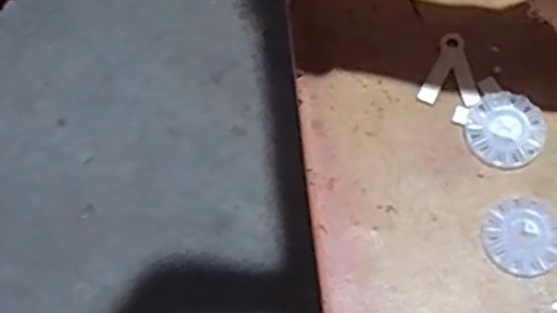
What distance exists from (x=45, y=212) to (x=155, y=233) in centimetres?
17.4

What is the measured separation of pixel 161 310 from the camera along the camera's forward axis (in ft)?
3.592

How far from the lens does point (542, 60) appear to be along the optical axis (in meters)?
0.377

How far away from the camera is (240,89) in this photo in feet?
3.940

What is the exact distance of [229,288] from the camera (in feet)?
3.621

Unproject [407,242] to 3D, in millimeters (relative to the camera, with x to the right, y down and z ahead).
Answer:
(63, 42, 349)

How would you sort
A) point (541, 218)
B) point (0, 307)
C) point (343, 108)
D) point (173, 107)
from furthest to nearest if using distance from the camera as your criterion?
point (173, 107) → point (0, 307) → point (343, 108) → point (541, 218)

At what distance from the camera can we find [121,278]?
3.618ft

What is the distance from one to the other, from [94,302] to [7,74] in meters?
0.419

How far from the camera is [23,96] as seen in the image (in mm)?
1220

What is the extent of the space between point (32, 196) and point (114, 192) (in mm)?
129

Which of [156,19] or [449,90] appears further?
[156,19]

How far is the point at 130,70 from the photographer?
1233 mm

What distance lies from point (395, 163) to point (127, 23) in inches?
38.76

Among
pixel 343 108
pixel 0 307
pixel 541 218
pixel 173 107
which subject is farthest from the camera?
pixel 173 107

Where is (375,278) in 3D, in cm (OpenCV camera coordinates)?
(4.6, 5.8, 34.3)

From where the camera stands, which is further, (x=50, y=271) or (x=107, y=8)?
(x=107, y=8)

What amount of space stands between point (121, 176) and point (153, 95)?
15.0 cm

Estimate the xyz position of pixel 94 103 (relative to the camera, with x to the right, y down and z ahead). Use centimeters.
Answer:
(-29.9, -8.6, 121.5)

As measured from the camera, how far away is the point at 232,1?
128.0cm

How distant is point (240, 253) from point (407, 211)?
76.8 centimetres

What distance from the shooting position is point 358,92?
1.257ft

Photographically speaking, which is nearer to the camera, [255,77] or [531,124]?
[531,124]
